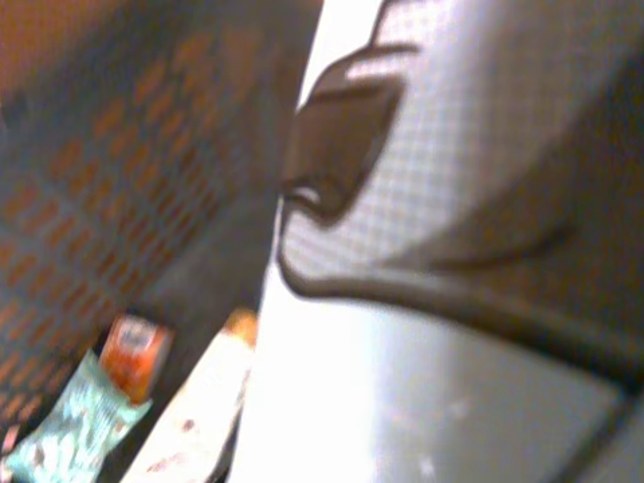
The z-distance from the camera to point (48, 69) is 239 mm.
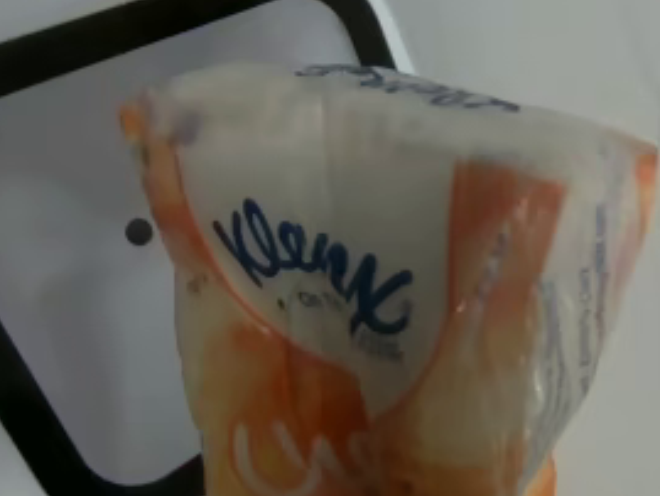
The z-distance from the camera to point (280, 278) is 88 mm.
